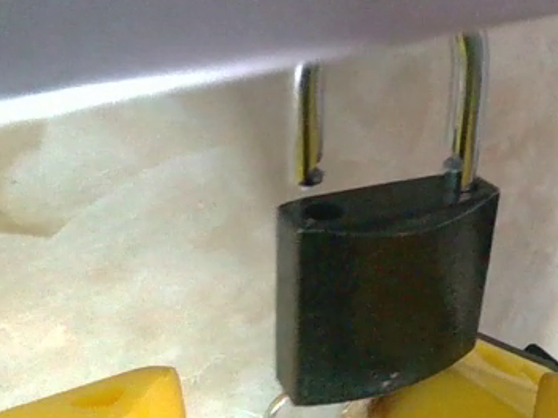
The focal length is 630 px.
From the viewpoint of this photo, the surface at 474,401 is 96 mm away.
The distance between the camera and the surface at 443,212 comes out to 83 mm.
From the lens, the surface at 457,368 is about 100 mm away.
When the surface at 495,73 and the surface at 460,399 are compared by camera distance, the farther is the surface at 495,73.
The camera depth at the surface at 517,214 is 216 mm.
